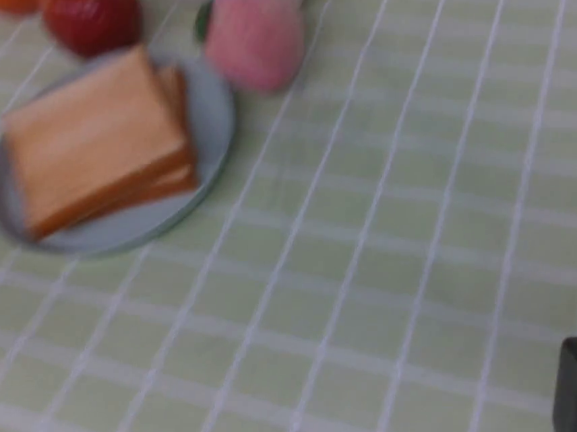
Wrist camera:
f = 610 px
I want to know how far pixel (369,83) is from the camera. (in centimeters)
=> 47.4 cm from the camera.
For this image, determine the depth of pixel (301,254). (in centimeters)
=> 40.3 cm or so.
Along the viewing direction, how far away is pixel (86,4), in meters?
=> 0.490 m from the camera.
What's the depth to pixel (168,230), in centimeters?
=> About 43.9 cm.
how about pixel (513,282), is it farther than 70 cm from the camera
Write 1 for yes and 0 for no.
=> 0
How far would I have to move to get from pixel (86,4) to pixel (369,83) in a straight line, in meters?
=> About 0.222 m.
